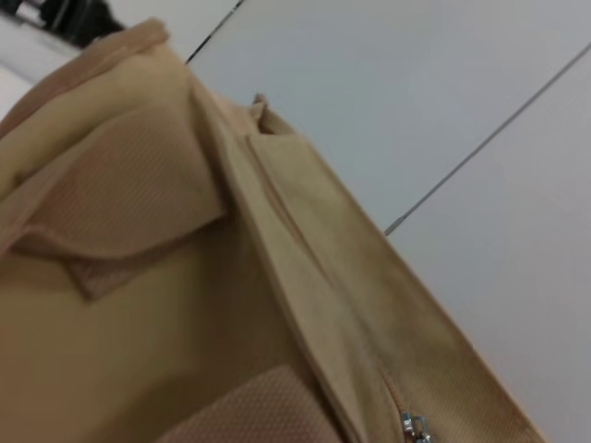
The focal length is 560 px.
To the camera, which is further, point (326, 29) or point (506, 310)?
point (326, 29)

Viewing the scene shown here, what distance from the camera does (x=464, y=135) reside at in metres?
0.508

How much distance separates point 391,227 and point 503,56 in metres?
0.184

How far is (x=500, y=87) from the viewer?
503mm

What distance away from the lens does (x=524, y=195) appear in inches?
18.24

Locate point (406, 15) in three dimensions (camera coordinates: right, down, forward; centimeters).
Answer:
(11.0, -21.7, 58.9)

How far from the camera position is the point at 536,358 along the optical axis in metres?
0.432

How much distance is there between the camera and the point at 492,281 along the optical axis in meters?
0.459

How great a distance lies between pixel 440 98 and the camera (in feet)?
1.748

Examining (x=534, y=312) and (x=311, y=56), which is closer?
(x=534, y=312)

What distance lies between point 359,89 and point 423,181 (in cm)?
13.4

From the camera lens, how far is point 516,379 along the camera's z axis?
430mm

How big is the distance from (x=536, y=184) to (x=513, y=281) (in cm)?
8.2

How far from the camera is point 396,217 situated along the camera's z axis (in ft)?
1.699

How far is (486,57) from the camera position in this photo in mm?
519

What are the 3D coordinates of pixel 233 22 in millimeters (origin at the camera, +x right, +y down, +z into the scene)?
(-85, -249, 700)

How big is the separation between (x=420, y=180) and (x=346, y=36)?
0.675 feet

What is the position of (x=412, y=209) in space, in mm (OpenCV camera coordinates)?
(101, -12, 512)

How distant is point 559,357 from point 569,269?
0.068 meters

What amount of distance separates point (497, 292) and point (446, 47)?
0.245m
